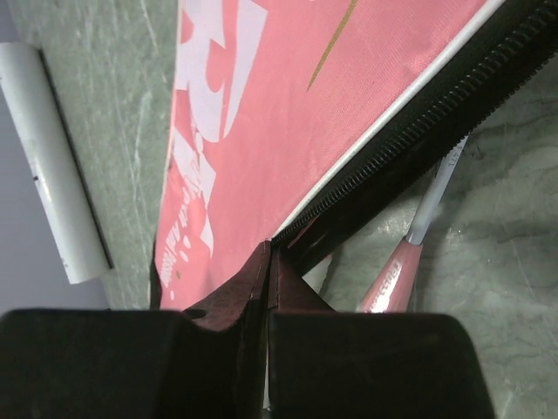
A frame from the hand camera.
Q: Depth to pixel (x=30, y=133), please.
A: ~53.5 cm
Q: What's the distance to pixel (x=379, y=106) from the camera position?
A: ~11.8 cm
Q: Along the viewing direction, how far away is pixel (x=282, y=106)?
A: ~15.8 cm
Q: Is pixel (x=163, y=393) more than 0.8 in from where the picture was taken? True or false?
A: true
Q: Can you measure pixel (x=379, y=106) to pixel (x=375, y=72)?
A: ~1.2 cm
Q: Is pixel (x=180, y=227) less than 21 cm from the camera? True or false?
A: false
